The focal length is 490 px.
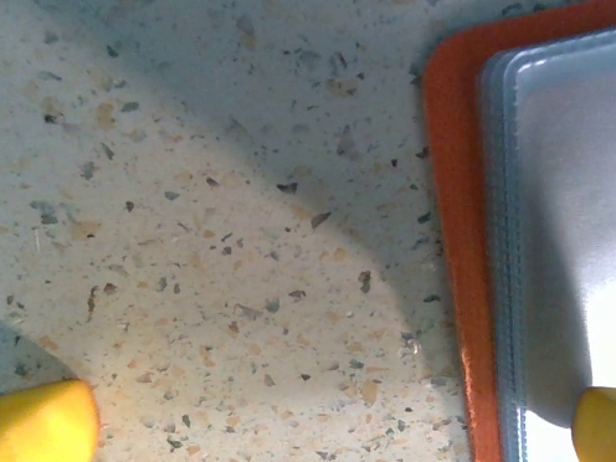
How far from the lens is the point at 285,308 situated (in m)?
0.087

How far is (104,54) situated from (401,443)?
0.091 metres

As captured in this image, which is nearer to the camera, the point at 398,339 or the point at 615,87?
the point at 615,87

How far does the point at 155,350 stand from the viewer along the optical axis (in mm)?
90

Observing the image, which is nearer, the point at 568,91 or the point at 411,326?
the point at 568,91

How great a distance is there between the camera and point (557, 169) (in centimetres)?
7.0

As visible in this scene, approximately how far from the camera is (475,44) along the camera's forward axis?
6.9 cm

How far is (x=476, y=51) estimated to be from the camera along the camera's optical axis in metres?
0.070

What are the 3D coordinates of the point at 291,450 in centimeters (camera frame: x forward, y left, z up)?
(10.0, 0.3, -4.6)

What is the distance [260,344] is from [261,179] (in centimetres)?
3.2

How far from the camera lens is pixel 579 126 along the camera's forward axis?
0.067 metres

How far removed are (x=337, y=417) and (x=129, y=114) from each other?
68 millimetres

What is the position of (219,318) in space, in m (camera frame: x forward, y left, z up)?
(0.088, 0.016, -0.016)

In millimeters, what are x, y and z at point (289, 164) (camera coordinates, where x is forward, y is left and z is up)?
(77, 3, 11)

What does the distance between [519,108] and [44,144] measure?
71 mm

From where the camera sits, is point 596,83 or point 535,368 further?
point 535,368

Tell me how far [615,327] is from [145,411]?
0.089 metres

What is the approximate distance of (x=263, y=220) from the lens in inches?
3.18

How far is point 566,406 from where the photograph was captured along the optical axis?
0.301 ft

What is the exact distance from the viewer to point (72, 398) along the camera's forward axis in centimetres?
8.8
